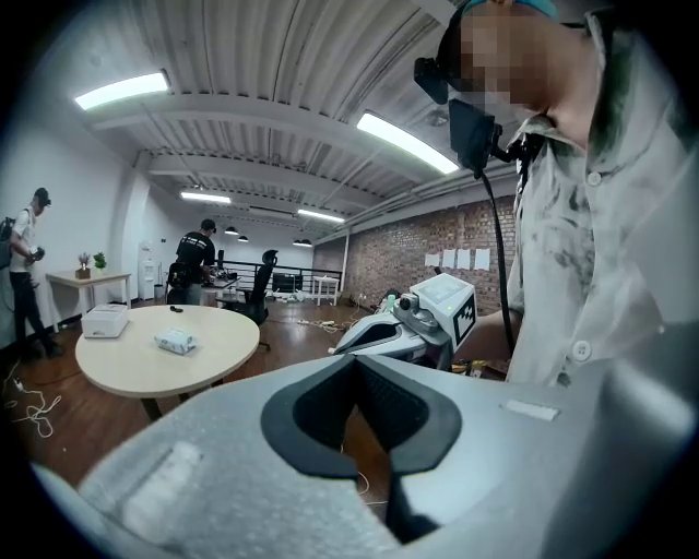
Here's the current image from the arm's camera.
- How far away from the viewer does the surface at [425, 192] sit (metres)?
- 2.39 m from the camera.
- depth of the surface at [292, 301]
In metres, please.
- It's roughly 4.51 m from the lens.
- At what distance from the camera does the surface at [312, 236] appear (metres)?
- About 5.25 m from the camera.
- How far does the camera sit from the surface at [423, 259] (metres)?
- Somewhere near 2.85 m.
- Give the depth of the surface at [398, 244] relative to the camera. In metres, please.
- I'd estimate 3.48 m.
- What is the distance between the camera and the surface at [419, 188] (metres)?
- That's 2.32 m.
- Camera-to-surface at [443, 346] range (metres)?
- It's 0.17 m away.
